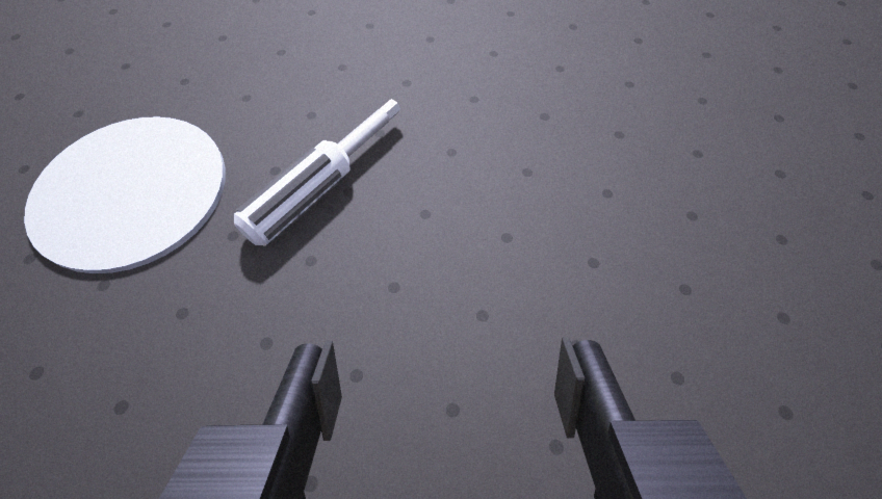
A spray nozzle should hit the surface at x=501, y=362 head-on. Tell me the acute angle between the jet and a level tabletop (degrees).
approx. 90 deg
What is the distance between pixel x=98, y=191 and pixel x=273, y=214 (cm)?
approx. 10.4 cm
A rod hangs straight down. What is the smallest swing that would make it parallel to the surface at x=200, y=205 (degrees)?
approx. 90 deg
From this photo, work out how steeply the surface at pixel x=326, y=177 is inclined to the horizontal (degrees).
approx. 53 deg
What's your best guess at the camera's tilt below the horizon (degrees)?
approx. 61 deg
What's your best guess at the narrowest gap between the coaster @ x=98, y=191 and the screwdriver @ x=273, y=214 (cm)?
approx. 2.2 cm
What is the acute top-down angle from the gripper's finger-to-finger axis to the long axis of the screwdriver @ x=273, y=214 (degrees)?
approx. 51 deg
